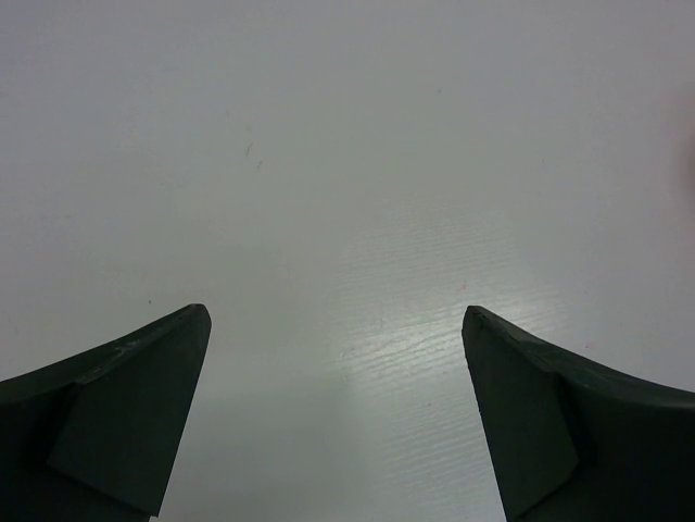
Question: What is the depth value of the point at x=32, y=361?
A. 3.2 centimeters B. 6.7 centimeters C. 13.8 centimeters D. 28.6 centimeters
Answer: D

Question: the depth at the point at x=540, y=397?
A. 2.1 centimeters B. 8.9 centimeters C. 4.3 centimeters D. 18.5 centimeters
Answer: B

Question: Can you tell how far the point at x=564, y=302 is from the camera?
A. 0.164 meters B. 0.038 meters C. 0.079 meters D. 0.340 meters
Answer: D

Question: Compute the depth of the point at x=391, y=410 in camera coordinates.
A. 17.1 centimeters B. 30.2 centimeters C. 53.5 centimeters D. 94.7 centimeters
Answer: B

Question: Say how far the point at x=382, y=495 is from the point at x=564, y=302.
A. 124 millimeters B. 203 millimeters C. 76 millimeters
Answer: B

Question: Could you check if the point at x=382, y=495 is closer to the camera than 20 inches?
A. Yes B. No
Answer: A

